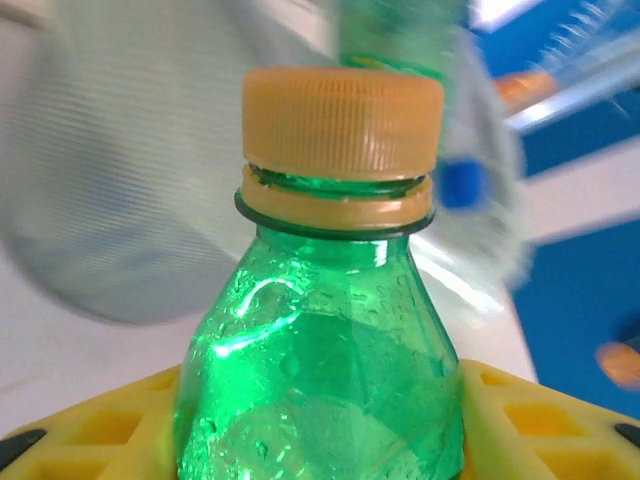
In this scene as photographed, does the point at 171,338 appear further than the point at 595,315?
No

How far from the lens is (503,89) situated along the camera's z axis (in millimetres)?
666

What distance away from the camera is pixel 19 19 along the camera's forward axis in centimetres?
33.9

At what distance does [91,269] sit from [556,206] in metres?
0.731

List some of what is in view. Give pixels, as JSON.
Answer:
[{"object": "bin", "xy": [121, 200]}]

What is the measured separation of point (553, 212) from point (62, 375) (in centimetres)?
74.7

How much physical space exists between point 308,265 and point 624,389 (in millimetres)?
770

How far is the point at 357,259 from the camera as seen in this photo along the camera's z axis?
72 millimetres

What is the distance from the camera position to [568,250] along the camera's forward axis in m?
0.681

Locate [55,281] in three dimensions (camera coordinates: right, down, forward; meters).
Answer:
(-0.167, 0.026, 0.245)

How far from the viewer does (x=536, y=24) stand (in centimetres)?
51.8

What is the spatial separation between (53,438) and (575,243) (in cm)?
78.2

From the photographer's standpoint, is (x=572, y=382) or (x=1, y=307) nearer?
(x=1, y=307)

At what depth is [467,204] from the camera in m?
0.221

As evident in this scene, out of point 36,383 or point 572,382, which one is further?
point 572,382

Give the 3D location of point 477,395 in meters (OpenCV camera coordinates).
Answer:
(0.030, 0.029, 0.074)

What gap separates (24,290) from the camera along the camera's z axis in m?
0.276

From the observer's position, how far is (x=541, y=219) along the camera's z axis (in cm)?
71.0
